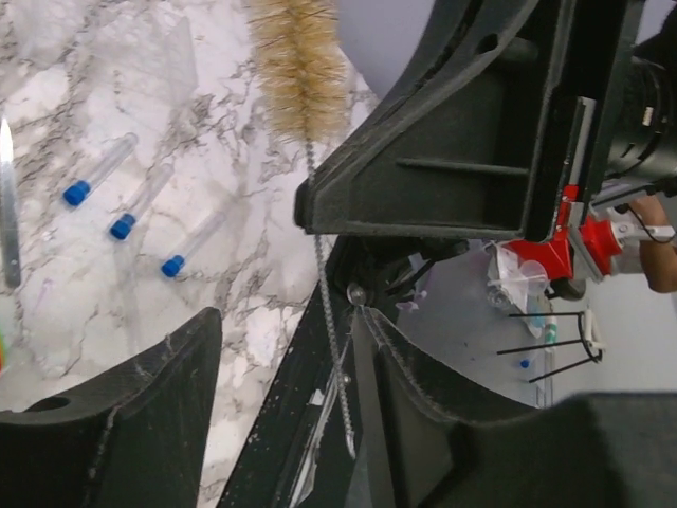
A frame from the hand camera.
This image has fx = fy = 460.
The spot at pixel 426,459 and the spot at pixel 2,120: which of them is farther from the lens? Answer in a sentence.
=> Of the spot at pixel 426,459 and the spot at pixel 2,120, the more remote from the camera is the spot at pixel 2,120.
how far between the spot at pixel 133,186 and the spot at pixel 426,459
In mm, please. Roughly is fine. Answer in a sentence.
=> A straight line from the spot at pixel 133,186 to the spot at pixel 426,459 would be 356 mm long.
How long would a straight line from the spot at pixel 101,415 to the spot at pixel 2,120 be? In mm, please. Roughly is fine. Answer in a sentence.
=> The distance separating the spot at pixel 101,415 and the spot at pixel 2,120 is roughly 330 mm.
